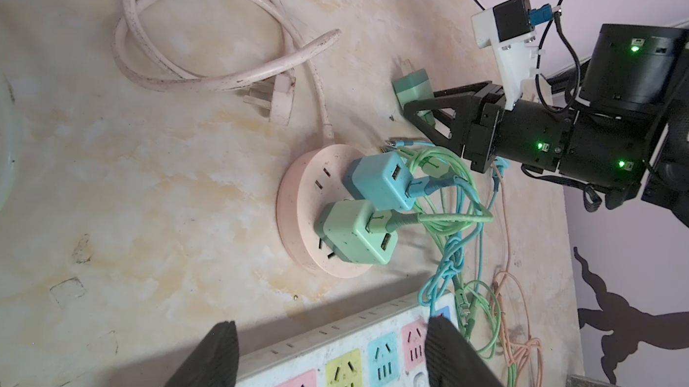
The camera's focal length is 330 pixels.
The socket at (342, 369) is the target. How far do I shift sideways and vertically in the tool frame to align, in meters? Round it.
0.01 meters to the right, 0.15 meters down
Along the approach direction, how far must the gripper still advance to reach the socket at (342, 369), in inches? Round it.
3 inches
